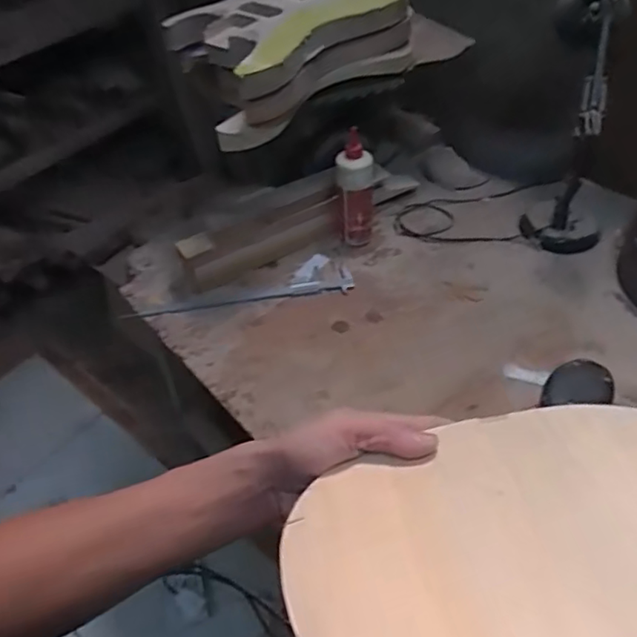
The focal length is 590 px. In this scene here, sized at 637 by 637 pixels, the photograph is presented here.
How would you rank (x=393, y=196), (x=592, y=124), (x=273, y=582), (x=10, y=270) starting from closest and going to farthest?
1. (x=592, y=124)
2. (x=393, y=196)
3. (x=273, y=582)
4. (x=10, y=270)

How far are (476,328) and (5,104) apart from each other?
146.5cm

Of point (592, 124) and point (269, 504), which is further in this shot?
point (592, 124)

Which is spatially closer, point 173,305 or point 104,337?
point 173,305

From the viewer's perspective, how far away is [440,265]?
110.2cm

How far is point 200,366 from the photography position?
0.963 metres

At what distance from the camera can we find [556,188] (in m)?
1.165

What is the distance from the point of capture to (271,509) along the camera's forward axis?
425 mm

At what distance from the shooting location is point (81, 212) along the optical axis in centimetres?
190.4

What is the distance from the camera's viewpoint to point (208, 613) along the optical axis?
134.6 cm

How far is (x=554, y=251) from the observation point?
3.549 ft

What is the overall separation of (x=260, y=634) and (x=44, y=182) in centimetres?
145.6

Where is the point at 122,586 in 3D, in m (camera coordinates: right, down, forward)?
(-0.133, 0.181, 0.409)

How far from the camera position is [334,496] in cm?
39.0

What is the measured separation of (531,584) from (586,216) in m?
0.928

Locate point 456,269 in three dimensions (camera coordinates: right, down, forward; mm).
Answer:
(254, -92, 1084)

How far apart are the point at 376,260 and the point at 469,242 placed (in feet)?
0.614

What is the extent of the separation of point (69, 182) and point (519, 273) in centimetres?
150.7

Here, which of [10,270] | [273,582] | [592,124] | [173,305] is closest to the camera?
[592,124]

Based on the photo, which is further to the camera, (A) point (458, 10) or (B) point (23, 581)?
(A) point (458, 10)

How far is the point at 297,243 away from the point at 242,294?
15.1 centimetres

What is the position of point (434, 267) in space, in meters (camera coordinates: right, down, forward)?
(0.218, -0.098, 1.100)

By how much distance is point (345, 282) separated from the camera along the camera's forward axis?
1075 mm
